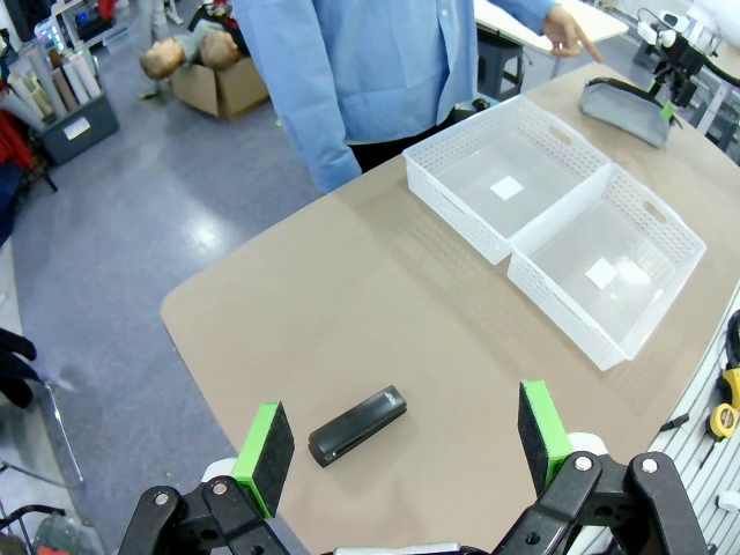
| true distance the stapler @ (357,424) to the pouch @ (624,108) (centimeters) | 82.9 |
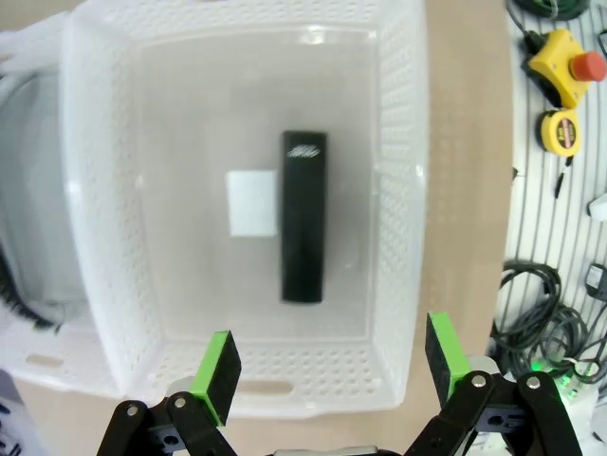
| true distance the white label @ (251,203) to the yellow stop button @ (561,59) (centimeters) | 39.9 |
